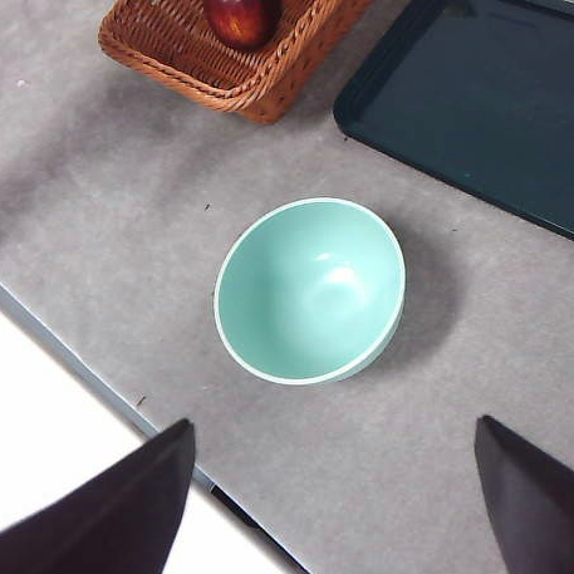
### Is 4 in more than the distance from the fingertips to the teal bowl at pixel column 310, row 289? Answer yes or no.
no

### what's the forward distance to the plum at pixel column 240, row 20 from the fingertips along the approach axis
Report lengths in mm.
413

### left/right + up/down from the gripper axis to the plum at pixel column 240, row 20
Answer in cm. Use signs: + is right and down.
[-7.6, -11.7]

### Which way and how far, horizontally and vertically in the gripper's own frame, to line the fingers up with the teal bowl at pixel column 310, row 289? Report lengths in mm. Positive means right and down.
[-16, 61]

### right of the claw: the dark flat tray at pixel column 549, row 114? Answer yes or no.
yes

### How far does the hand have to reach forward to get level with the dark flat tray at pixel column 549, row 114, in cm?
30.3

